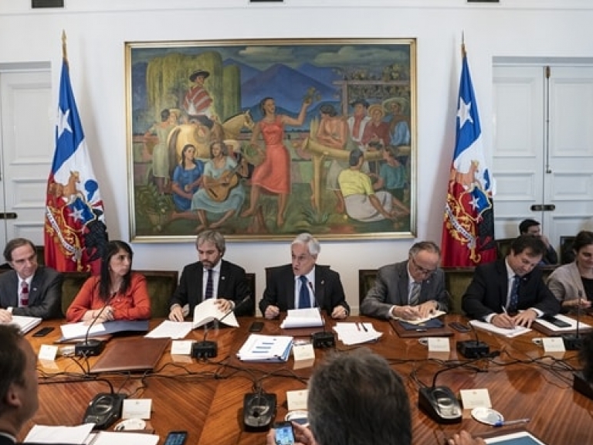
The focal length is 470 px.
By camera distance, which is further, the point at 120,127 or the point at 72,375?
the point at 120,127

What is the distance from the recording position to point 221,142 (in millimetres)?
4306

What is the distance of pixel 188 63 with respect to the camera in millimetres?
4248

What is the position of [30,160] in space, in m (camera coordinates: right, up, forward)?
(-2.69, 0.63, 4.60)

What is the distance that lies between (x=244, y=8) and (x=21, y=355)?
3.94 m

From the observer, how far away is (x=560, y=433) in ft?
4.56

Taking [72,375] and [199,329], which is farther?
[199,329]

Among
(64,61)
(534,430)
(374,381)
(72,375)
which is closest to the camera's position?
(374,381)

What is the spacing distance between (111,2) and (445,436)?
14.5ft

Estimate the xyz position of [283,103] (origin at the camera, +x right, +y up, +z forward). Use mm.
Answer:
(-122, 1093, 4325)

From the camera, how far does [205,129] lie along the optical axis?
4.29 m

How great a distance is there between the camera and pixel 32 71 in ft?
14.9

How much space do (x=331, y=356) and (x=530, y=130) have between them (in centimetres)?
466

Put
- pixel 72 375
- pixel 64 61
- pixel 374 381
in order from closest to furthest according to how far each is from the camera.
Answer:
1. pixel 374 381
2. pixel 72 375
3. pixel 64 61

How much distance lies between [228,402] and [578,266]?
2.67m

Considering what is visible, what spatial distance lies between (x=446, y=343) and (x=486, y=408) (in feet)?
1.79

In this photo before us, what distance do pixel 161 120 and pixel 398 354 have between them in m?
3.17

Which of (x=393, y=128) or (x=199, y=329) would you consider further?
(x=393, y=128)

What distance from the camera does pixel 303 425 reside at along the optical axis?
1.39 meters

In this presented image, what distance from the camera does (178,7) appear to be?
4239 millimetres

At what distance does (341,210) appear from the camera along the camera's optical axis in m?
4.43

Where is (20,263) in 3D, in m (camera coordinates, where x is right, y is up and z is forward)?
(-1.73, -0.26, 2.83)

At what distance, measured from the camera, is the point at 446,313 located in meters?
2.90
